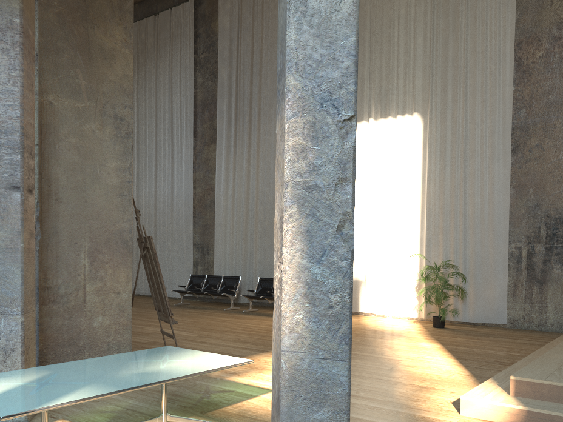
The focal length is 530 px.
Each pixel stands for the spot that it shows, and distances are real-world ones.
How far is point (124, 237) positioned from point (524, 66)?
339 inches

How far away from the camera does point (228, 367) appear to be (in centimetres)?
363

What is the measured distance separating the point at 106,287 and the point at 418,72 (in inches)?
342

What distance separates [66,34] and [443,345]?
6.52m

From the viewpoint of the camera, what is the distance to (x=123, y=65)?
5.89 m

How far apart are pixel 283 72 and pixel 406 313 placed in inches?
384

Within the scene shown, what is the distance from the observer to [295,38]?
245 centimetres

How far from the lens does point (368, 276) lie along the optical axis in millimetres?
11985

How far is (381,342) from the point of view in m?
8.22

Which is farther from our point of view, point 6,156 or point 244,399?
point 244,399

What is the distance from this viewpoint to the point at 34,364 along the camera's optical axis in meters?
4.23

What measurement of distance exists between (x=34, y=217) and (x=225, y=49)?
1175 centimetres

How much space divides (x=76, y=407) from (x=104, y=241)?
1803mm

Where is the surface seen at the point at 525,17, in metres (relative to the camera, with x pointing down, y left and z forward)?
(-3.64, -4.63, 10.81)

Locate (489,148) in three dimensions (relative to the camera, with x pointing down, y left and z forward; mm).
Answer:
(-1195, -4070, 10790)

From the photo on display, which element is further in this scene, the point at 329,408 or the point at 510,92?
the point at 510,92

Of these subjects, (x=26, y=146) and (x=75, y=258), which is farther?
(x=75, y=258)

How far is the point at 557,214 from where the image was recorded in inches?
397

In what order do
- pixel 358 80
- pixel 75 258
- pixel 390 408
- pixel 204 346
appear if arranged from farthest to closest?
pixel 358 80 → pixel 204 346 → pixel 75 258 → pixel 390 408

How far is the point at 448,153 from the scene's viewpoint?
11.3 metres

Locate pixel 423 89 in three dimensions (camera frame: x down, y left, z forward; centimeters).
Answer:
(-253, -299, 1174)

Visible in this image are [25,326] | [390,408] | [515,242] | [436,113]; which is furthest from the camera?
[436,113]

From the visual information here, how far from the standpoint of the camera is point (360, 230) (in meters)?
12.3
